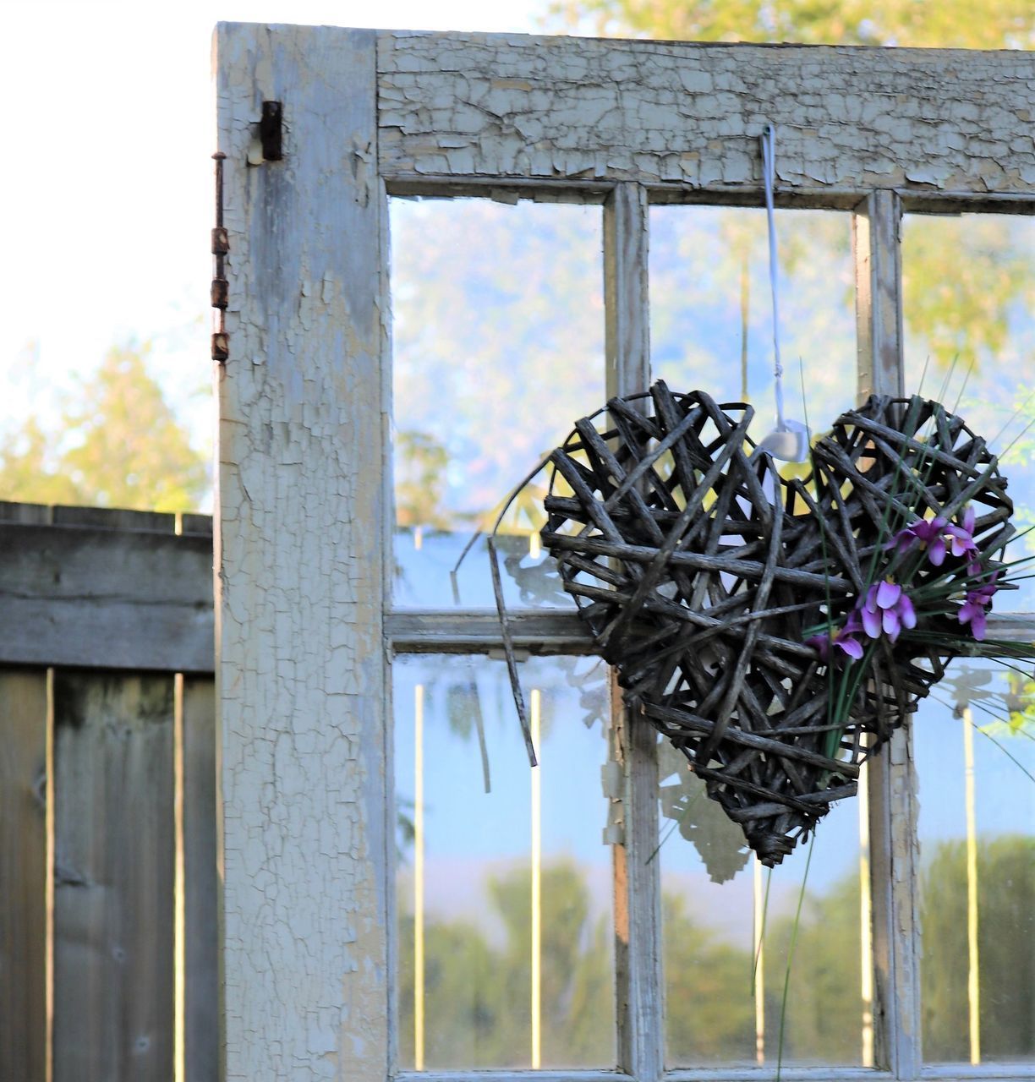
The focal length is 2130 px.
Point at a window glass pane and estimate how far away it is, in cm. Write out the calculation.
Pixel: (491, 876)
Edges: (495, 661), (508, 1063)
Span in pixels = sqrt((508 - 495)**2 + (1063 - 661)**2) = 402 px
True span ~ 27.5 cm
Distance from the camera = focal length * true span / span in pixels = 2130 * 27.5 / 402 = 145.7 cm
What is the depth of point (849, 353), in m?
1.490
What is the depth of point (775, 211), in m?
1.495
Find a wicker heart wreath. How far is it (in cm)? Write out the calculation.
Pixel: (772, 580)
Edges: (541, 532), (989, 645)
Span in pixels = sqrt((989 - 541)**2 + (645 - 532)**2) = 462 px
True span ~ 29.0 cm
Distance from the camera = focal length * true span / span in pixels = 2130 * 29.0 / 462 = 133.7 cm
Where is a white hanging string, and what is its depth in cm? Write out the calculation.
Pixel: (785, 429)
Edges: (765, 128), (788, 459)
Span in pixels = sqrt((788 - 765)**2 + (459 - 128)**2) = 332 px
True span ~ 22.1 cm
Distance from the camera = focal length * true span / span in pixels = 2130 * 22.1 / 332 = 141.8 cm
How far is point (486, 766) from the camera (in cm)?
145.6
